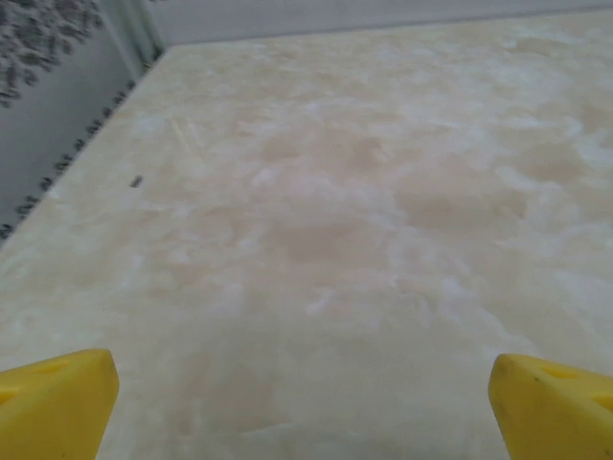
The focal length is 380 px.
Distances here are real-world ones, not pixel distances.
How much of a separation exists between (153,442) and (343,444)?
0.273 ft

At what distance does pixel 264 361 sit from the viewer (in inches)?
7.02

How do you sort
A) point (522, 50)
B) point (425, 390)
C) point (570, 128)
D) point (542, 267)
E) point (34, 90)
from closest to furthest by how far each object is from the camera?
point (425, 390), point (542, 267), point (570, 128), point (522, 50), point (34, 90)

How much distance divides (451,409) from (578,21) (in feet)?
1.155

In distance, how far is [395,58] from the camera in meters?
0.332

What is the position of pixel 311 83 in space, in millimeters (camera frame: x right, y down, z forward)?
(10, -130, 328)

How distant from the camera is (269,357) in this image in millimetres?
179

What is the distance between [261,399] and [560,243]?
0.543 ft

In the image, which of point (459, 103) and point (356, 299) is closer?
point (356, 299)

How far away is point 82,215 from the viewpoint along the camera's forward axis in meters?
0.270

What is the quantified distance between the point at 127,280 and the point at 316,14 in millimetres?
348

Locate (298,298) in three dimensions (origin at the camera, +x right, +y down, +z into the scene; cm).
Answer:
(-0.1, 3.4, 19.6)

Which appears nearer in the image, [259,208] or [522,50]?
[259,208]

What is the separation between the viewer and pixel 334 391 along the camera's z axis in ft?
0.538

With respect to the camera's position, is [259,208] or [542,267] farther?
[259,208]

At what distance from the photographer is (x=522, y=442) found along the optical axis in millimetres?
81

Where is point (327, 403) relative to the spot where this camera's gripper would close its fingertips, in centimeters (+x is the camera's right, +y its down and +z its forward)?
(1.1, 3.9, 6.8)

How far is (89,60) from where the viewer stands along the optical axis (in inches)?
16.04

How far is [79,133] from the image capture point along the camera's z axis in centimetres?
40.1

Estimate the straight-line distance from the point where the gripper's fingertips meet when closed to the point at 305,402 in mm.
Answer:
80

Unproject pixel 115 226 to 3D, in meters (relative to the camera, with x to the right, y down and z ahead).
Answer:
(-0.126, -0.005, 0.256)

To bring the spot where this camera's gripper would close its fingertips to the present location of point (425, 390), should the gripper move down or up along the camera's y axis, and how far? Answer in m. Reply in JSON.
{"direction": "down", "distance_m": 0.032}

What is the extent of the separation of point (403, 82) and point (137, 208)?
8.98 inches

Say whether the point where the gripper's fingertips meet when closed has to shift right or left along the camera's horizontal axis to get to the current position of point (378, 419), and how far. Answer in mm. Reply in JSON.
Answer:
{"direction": "right", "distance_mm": 31}

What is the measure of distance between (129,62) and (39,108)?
0.145 m

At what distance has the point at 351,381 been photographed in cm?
16.5

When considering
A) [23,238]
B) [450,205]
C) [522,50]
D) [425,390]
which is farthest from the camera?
[522,50]
